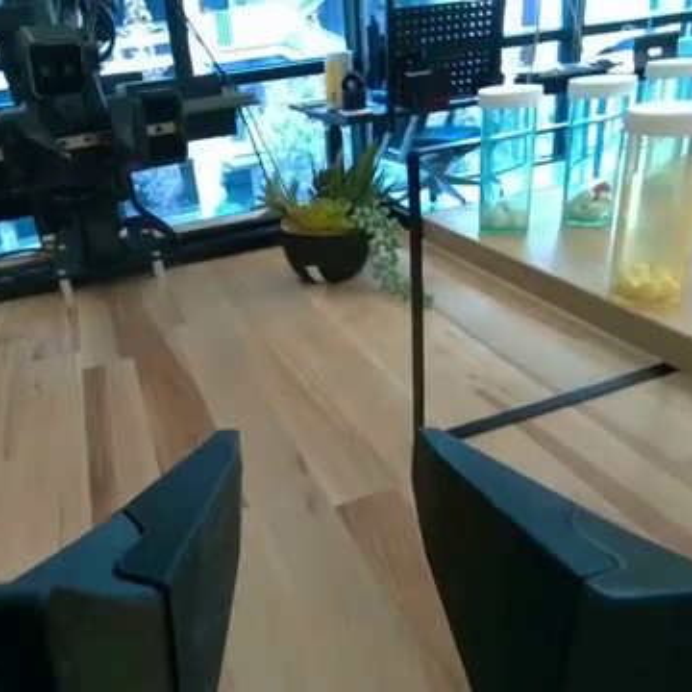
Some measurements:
axial distance tip to the white cap at (660, 118):
9.7 centimeters
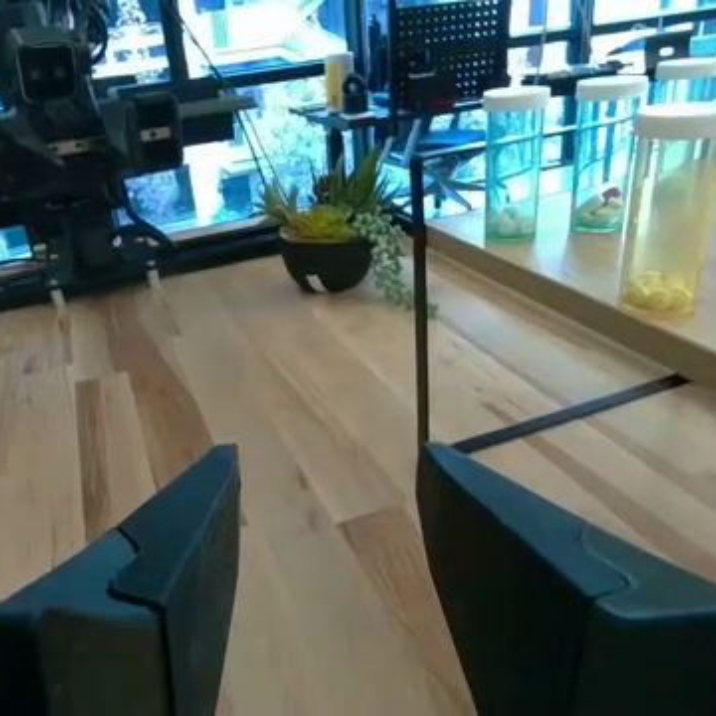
axial distance tip to the white cap at (695, 120):
9.4 centimeters
